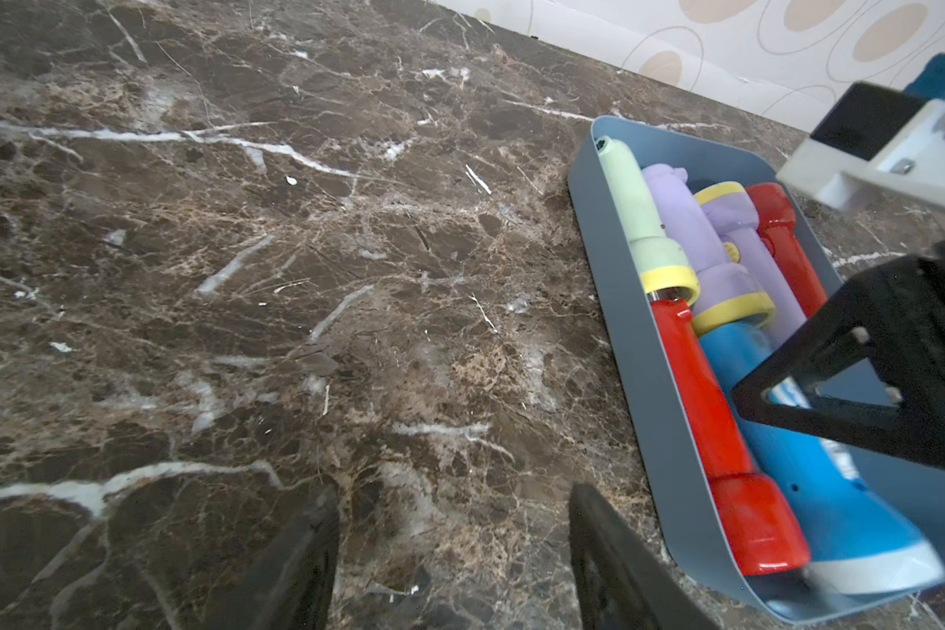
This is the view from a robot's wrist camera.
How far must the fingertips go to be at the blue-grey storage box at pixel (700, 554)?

approx 5.4 in

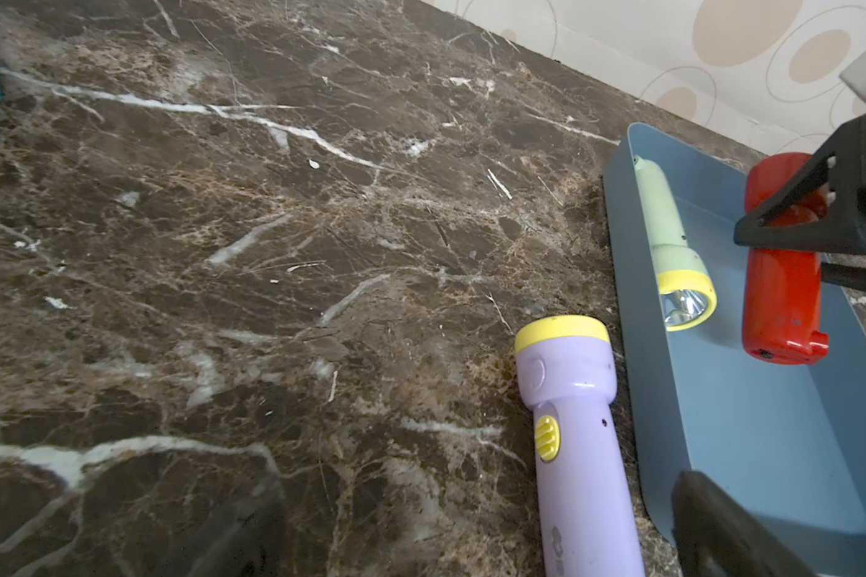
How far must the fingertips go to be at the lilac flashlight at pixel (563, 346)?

approx 3.8 in

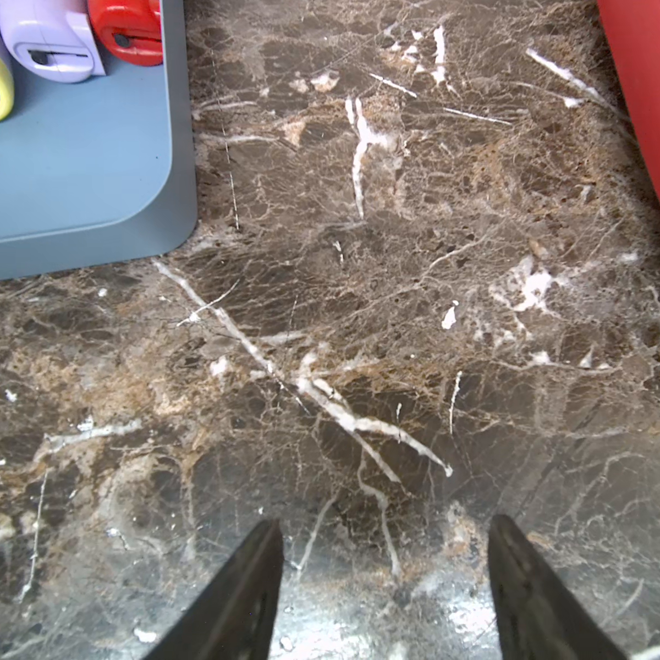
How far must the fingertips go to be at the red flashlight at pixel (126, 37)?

approx 9.9 in

